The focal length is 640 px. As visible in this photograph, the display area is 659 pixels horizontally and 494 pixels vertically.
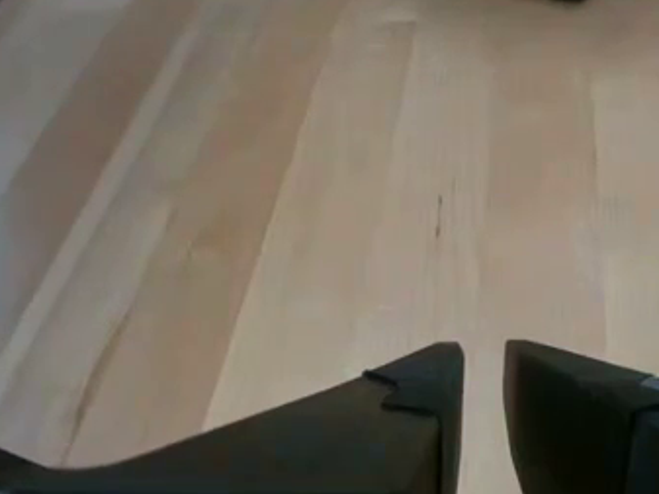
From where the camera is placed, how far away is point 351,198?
27.5 cm

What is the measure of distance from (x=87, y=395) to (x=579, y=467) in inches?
8.14

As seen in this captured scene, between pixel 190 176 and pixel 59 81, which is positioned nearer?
pixel 190 176

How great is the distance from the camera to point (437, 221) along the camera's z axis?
10.10 inches

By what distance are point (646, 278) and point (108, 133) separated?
0.857 feet

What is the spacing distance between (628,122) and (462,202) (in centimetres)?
8.8

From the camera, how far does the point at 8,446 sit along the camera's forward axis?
0.232m

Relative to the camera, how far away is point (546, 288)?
0.226 metres

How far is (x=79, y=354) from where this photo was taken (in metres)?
0.251

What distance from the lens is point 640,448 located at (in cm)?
5.6

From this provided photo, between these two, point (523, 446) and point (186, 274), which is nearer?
point (523, 446)

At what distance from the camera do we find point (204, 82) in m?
0.349

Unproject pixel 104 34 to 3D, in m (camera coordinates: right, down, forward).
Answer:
(-0.130, -0.125, 0.398)

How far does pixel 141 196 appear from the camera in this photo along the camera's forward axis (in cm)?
30.1

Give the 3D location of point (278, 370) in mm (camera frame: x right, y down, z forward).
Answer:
(-17, 44, 228)

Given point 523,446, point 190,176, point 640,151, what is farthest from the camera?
point 190,176

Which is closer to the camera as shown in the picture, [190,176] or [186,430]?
[186,430]

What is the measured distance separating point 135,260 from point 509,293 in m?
0.154

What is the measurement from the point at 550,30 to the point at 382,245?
16.3cm

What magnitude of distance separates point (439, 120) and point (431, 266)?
0.282ft

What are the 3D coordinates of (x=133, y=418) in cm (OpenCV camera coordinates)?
(-6.6, 6.0, 22.8)

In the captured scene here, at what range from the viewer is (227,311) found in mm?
250

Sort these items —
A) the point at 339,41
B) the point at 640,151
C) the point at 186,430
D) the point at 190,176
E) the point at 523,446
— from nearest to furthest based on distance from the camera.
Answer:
the point at 523,446 → the point at 186,430 → the point at 640,151 → the point at 190,176 → the point at 339,41
